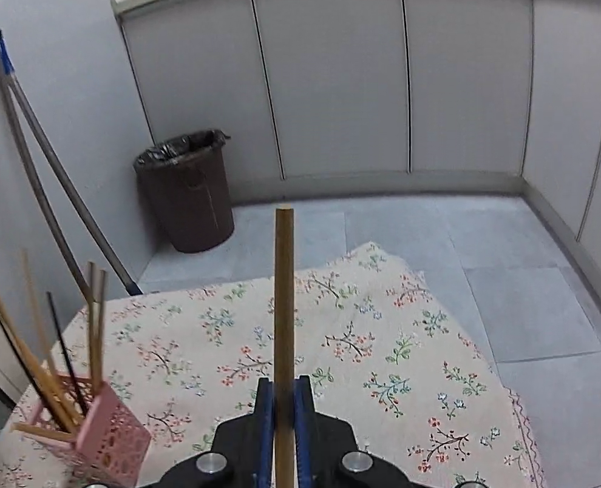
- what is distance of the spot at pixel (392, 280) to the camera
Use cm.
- 46.0 centimeters
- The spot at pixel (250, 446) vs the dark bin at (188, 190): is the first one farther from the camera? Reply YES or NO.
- NO
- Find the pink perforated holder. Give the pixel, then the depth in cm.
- (109, 432), 26.3 centimeters
